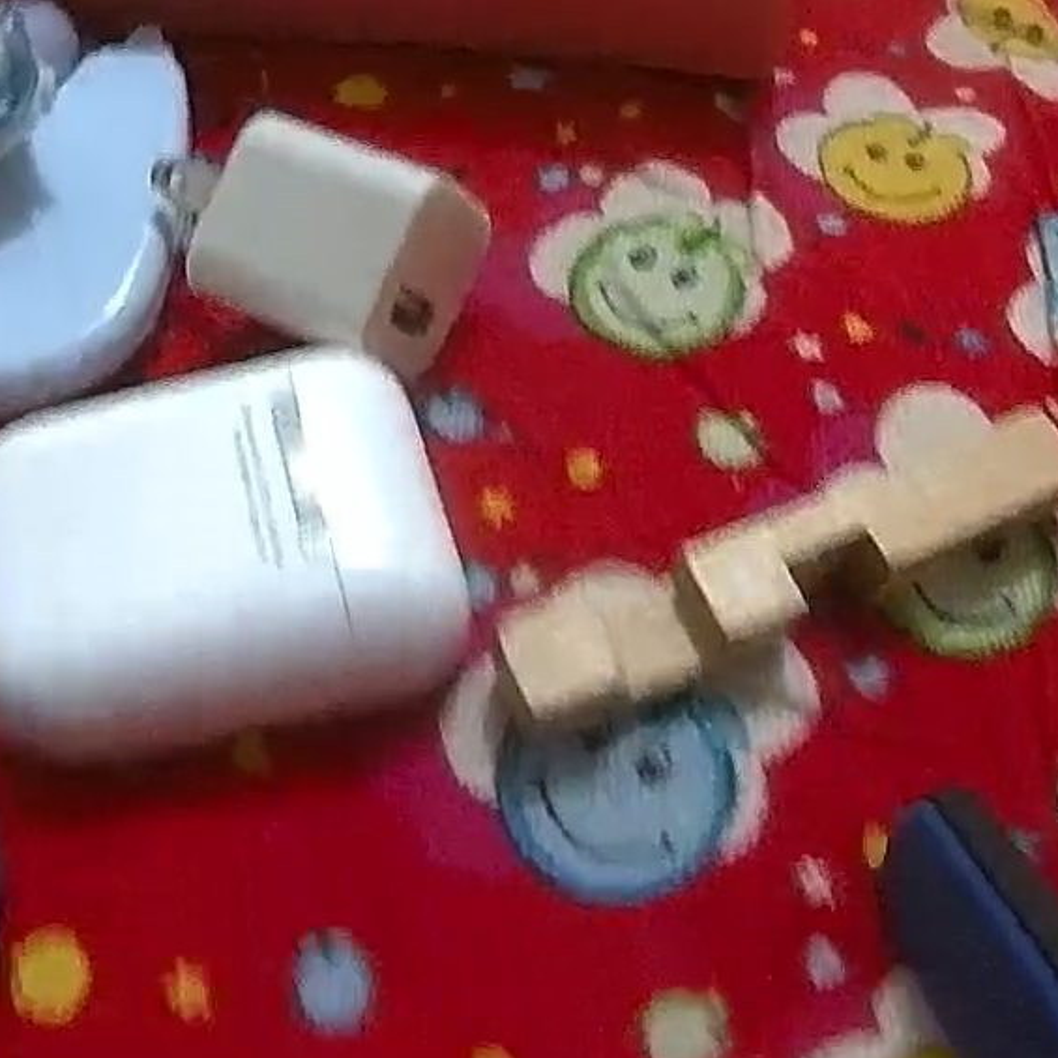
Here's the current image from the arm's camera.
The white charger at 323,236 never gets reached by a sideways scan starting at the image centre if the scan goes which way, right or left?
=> right
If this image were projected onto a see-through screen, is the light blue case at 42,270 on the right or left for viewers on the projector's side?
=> left
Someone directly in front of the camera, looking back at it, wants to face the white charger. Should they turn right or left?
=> right
